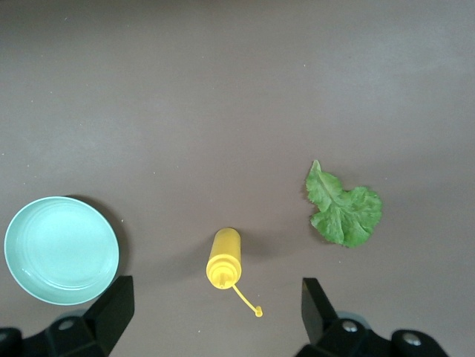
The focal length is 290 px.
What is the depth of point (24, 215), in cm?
49.6
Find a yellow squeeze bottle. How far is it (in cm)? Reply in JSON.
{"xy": [223, 268], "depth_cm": 37.4}
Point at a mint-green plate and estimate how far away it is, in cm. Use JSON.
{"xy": [61, 247], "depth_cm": 51.7}
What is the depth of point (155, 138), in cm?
49.9
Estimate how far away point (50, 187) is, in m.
0.51
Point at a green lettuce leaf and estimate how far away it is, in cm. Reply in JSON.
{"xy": [346, 219], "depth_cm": 51.2}
